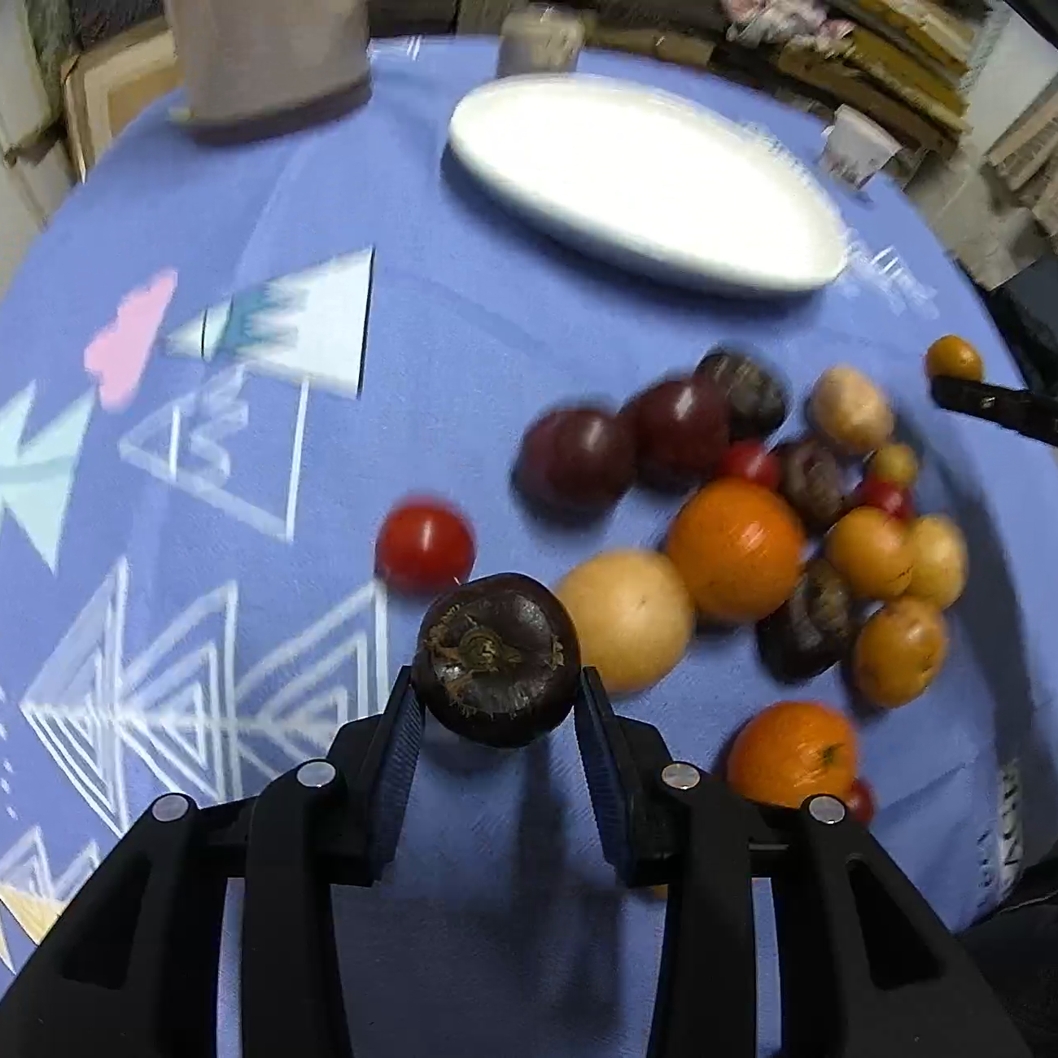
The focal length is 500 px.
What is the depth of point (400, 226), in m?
0.215
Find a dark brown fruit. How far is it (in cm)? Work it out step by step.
Position in the image: (496, 666)
Edges: (481, 743), (514, 573)
Apparent size = sqrt((514 - 481)^2 + (743 - 573)^2) = 173 px
Real size: about 4.0 cm
Depth = focal length * real size / apparent size = 500 * 4.0 / 173 = 11.6 cm
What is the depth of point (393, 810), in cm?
8.1
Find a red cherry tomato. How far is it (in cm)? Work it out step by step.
Position in the image: (423, 541)
Edges: (375, 546), (474, 546)
Apparent size = 474 - 375 = 99 px
Real size: about 3.0 cm
Depth = focal length * real size / apparent size = 500 * 3.0 / 99 = 15.2 cm
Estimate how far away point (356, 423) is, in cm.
17.8
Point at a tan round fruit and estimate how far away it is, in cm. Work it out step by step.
Position in the image: (627, 604)
Edges: (606, 552), (655, 681)
Apparent size = sqrt((655 - 606)^2 + (681 - 552)^2) = 138 px
Real size: about 4.1 cm
Depth = focal length * real size / apparent size = 500 * 4.1 / 138 = 14.9 cm
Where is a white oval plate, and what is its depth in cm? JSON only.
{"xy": [636, 174], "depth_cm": 24.5}
